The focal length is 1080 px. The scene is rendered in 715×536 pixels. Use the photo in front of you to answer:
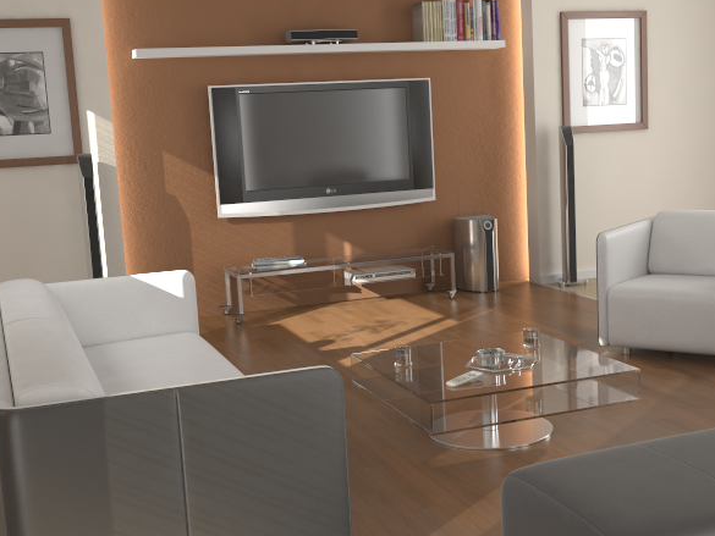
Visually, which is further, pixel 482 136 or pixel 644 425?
pixel 482 136

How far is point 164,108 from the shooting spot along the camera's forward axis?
7275mm

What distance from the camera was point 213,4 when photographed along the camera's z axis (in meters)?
7.29

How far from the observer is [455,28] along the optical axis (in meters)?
7.70

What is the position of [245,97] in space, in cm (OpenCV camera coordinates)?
(-75, -115, 735)

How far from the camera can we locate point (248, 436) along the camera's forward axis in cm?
296

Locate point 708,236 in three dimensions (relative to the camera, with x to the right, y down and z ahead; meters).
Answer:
(1.93, -0.18, 5.86)

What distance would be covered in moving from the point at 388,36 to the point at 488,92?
88 cm

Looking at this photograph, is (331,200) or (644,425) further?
(331,200)

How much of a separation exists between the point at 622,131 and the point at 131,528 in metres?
6.13

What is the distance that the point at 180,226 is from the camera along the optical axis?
24.3 feet

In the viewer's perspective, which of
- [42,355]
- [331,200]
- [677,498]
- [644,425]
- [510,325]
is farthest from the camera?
[331,200]

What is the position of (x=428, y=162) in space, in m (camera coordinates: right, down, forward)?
(0.51, -0.76, 7.83)

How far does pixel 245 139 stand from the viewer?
7380 millimetres

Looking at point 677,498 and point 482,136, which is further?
point 482,136

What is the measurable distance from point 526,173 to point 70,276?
3375 mm

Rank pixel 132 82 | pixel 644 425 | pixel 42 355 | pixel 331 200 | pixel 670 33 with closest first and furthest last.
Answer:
pixel 42 355 < pixel 644 425 < pixel 132 82 < pixel 331 200 < pixel 670 33

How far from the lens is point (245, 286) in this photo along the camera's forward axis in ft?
24.9

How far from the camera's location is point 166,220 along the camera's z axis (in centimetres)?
737

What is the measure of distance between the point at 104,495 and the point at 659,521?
142 cm

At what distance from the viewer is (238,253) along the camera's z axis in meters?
7.55

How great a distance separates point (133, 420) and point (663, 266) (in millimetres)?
3902

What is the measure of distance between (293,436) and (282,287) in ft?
14.6
